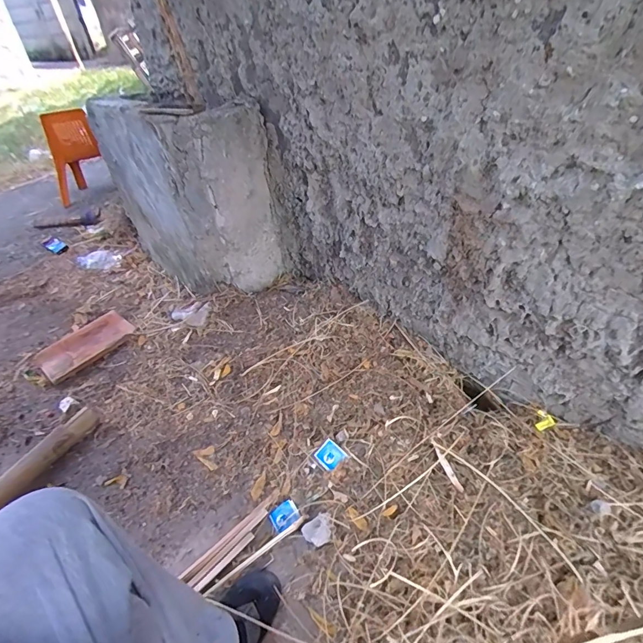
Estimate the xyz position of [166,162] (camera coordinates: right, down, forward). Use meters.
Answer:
(-0.434, -0.447, 1.140)

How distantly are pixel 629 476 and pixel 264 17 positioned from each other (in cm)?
130.0

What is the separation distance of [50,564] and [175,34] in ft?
4.317

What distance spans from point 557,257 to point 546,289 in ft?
0.228

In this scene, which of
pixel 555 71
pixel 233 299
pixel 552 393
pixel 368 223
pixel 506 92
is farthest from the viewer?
pixel 233 299

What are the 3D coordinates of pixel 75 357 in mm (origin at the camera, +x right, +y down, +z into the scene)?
(-794, 117, 1301)

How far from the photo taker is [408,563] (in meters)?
0.742

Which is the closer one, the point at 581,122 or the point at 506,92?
the point at 581,122

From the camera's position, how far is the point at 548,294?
0.791m

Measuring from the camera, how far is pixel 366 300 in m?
1.217

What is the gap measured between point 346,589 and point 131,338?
1.018 meters

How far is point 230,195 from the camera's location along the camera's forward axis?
119.1cm

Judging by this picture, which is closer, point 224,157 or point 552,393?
point 552,393

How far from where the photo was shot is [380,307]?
1.190 meters

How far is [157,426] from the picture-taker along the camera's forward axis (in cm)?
108.3

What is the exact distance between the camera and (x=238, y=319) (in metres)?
1.266

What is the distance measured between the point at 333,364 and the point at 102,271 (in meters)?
1.180

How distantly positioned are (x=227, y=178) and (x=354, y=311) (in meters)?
0.536

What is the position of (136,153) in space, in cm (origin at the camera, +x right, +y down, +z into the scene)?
(-58.3, -53.0, 128.0)

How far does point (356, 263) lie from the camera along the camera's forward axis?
1.168 metres

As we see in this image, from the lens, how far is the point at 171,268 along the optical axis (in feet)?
5.299

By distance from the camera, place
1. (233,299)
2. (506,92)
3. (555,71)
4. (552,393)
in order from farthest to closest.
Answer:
(233,299), (552,393), (506,92), (555,71)

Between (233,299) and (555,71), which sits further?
(233,299)
